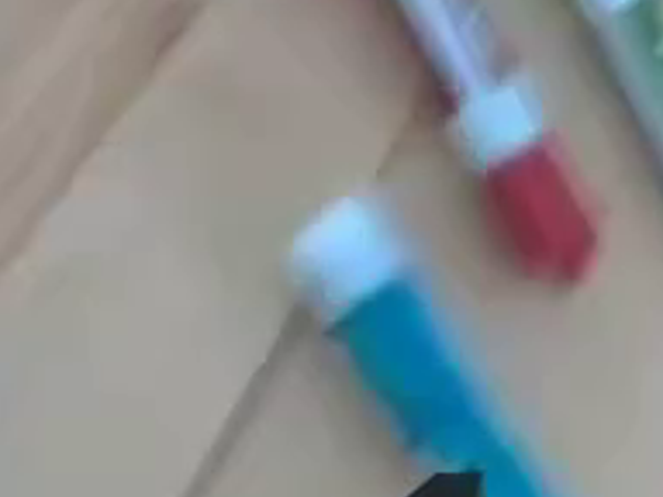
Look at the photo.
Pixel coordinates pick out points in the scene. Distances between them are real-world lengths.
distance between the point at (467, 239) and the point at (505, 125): 2.5 centimetres
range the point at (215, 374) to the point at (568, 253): 7.4 centimetres
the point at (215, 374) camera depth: 20.5 centimetres
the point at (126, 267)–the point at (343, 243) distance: 3.8 centimetres
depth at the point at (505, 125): 22.3 centimetres
